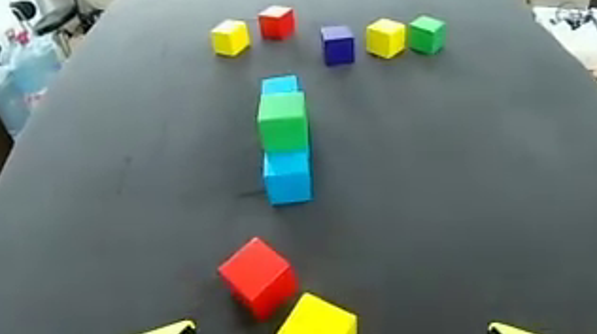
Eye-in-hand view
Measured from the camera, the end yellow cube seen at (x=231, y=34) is 409 mm away.
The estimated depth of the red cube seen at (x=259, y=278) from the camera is 215 mm.
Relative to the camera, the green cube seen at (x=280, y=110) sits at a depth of 262 mm.
